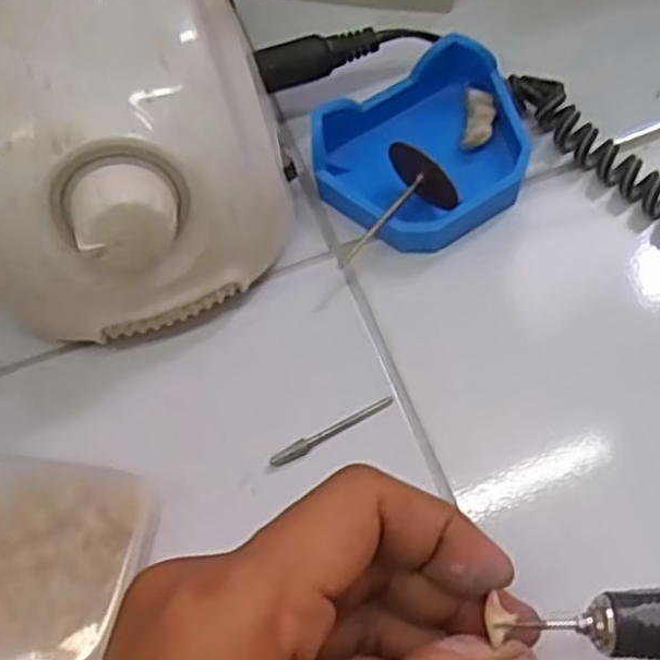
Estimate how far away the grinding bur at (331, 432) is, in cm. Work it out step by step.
Edges: (268, 464), (393, 401)
Actual span ≈ 4.6 cm
Apparent span = √((393 − 268)² + (464 − 401)²) = 140 px
Focal length ≈ 780 px
Depth = focal length × actual span ÷ apparent span = 780 × 4.6 ÷ 140 = 25.6 cm
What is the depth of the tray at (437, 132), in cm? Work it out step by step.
Edges: (322, 200), (511, 95)
Actual span ≈ 7.9 cm
Apparent span = √((511 − 322)² + (200 − 95)²) = 216 px
Depth = focal length × actual span ÷ apparent span = 780 × 7.9 ÷ 216 = 28.5 cm
